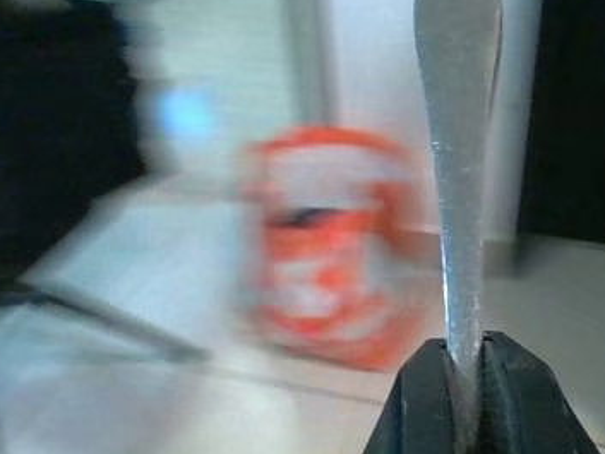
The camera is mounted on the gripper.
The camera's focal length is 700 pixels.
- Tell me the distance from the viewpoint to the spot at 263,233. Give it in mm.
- About 1093 mm
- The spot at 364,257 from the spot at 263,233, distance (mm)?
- About 163 mm
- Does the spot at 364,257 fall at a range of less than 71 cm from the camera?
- No
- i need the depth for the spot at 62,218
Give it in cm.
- About 92.9 cm
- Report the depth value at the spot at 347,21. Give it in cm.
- About 105.4 cm
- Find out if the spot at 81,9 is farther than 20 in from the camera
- Yes
